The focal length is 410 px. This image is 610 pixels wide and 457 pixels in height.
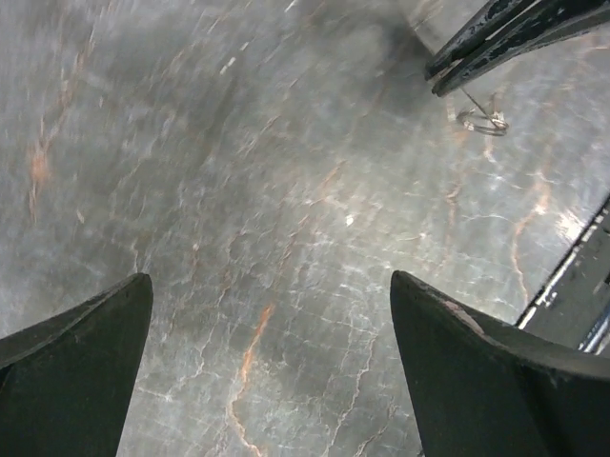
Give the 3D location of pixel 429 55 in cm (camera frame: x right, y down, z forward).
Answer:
(8.9, -12.5, 30.3)

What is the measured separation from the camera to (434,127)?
1.006 feet

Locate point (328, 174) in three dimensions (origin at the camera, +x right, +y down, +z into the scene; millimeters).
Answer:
(15, -37, 285)

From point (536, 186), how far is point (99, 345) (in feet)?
1.103

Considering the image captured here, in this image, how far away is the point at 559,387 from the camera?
0.063 metres

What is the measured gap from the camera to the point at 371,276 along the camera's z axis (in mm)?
297

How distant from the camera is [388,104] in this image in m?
0.295

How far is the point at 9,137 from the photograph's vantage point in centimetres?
22.6

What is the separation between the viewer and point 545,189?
0.338 m

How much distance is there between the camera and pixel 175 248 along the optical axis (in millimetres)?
257

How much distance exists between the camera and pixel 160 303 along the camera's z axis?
0.255 meters

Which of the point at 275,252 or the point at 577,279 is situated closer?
the point at 275,252

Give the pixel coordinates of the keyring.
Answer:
[484, 118]

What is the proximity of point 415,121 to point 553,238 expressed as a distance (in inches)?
5.95

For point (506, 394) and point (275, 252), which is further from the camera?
point (275, 252)

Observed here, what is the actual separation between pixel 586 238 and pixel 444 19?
0.210 meters

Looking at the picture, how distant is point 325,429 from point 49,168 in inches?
9.88

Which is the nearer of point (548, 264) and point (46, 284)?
point (46, 284)
